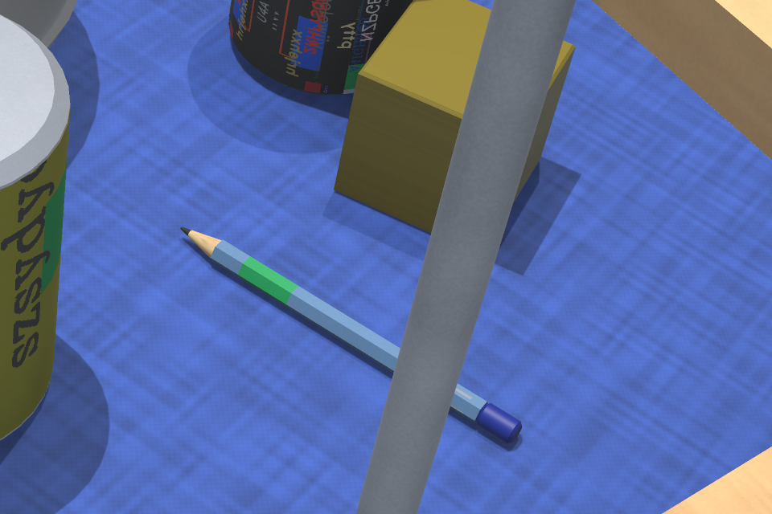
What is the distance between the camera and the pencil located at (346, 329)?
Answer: Approximately 0.578 m
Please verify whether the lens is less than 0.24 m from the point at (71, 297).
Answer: No
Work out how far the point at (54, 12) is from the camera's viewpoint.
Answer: Approximately 0.607 m
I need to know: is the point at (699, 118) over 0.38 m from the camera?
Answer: Yes
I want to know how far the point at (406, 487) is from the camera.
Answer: Approximately 0.396 m
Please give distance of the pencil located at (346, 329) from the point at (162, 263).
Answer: Approximately 0.062 m
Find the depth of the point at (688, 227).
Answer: Approximately 0.642 m
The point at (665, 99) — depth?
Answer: Approximately 0.685 m
